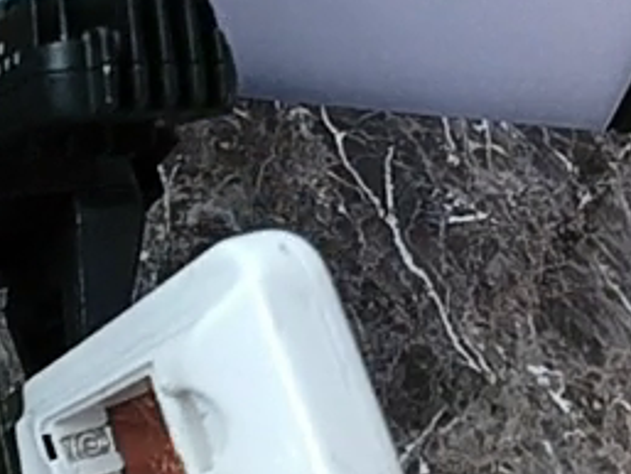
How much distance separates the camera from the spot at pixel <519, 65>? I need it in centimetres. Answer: ~81.2 centimetres.
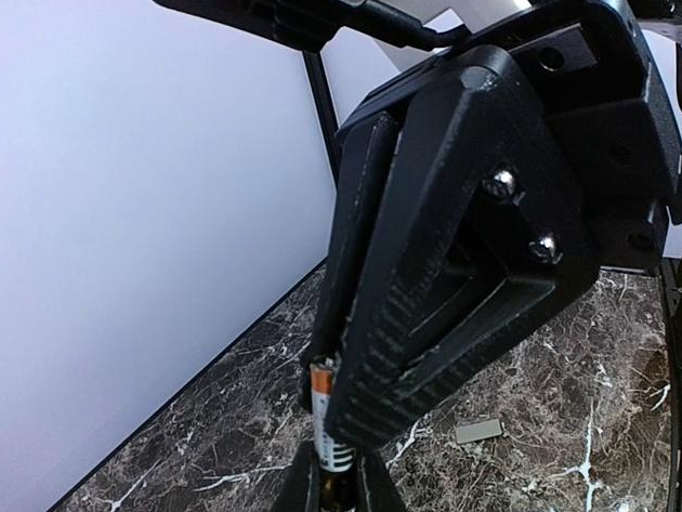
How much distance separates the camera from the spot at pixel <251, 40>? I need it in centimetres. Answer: ~64.9 centimetres.
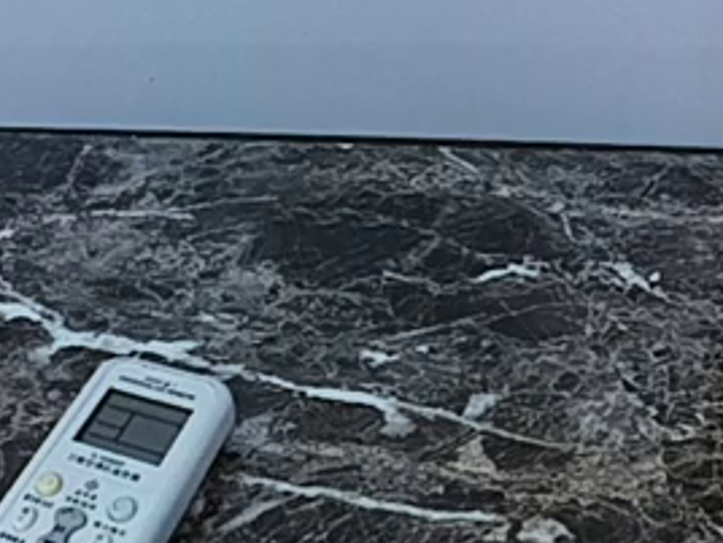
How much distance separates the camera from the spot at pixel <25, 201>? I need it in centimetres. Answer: ~40.9 centimetres.
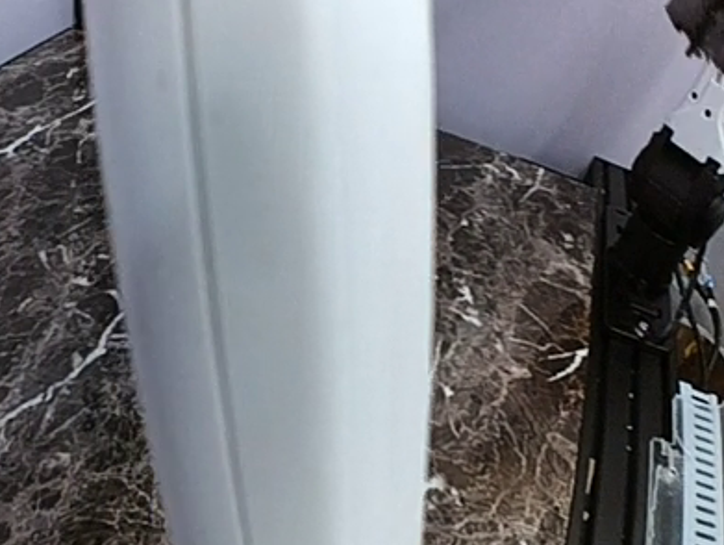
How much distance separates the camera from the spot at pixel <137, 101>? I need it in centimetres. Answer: ~3.1 centimetres.
